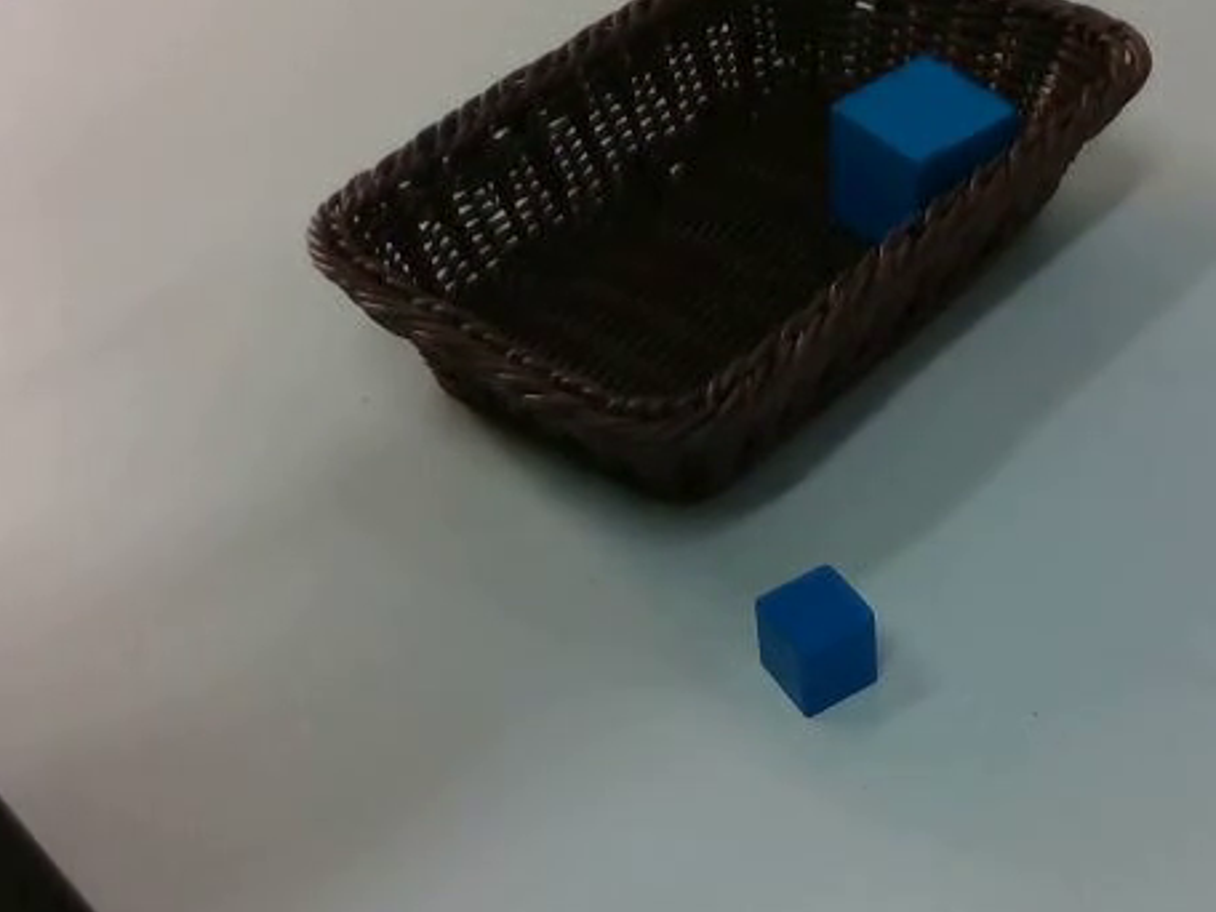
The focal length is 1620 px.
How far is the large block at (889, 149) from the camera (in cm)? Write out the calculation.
Actual size ≈ 6.7 cm
Edges: (831, 193), (979, 84)
Apparent size = √((979 − 831)² + (193 − 84)²) = 184 px
Distance from the camera = focal length × actual size ÷ apparent size = 1620 × 6.7 ÷ 184 = 59.0 cm
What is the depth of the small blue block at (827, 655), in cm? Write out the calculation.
Actual size ≈ 4.1 cm
Edges: (789, 580), (848, 697)
Apparent size = √((848 − 789)² + (697 − 580)²) = 131 px
Distance from the camera = focal length × actual size ÷ apparent size = 1620 × 4.1 ÷ 131 = 50.7 cm
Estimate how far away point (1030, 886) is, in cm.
45.5
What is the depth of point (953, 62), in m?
0.674
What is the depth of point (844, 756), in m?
0.491
